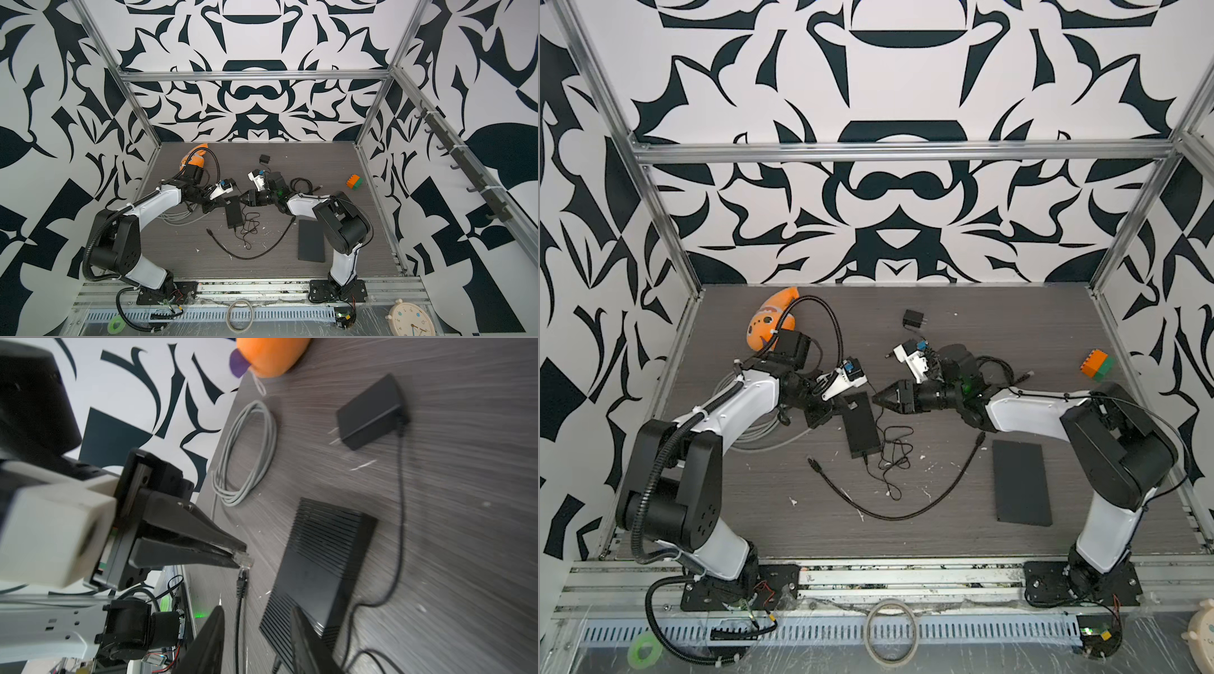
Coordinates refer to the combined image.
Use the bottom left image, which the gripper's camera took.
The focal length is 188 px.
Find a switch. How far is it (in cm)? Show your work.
Pixel: (319, 564)
Edge pixels: (277, 574), (350, 597)
Size in the image = sqrt((350 - 277)^2 + (597 - 574)^2) = 77 px
True size ≈ 7.0 cm
Distance from the camera = focal length * true size / size in the image = 188 * 7.0 / 77 = 17.1 cm
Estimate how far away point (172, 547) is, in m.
0.136
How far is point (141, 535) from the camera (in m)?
0.136
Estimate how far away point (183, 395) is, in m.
0.517
